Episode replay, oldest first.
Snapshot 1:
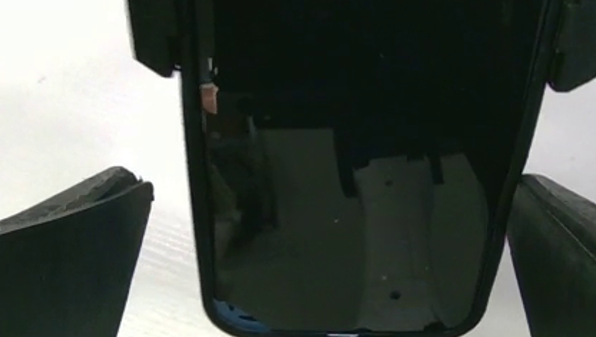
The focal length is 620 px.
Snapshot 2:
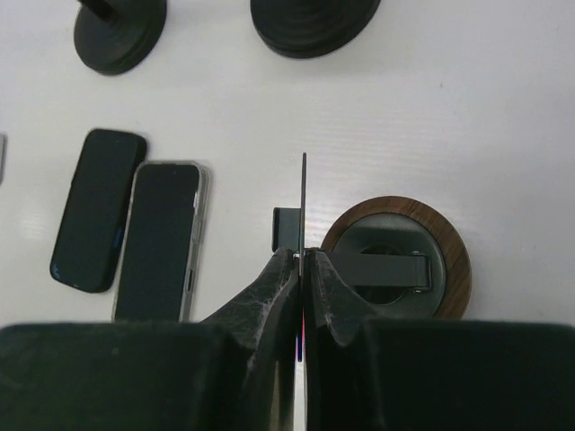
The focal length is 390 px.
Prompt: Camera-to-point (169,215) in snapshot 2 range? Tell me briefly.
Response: 0.331 meters, roughly.

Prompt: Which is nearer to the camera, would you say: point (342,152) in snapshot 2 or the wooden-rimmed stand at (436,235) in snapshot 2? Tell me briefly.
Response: The closer one is the wooden-rimmed stand at (436,235) in snapshot 2.

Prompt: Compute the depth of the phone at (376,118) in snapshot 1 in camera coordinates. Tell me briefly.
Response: That's 0.130 meters.

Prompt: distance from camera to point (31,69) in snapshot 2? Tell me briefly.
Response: It's 0.461 meters away.

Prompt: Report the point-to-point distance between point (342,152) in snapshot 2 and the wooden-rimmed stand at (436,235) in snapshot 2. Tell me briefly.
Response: It comes to 0.098 meters.

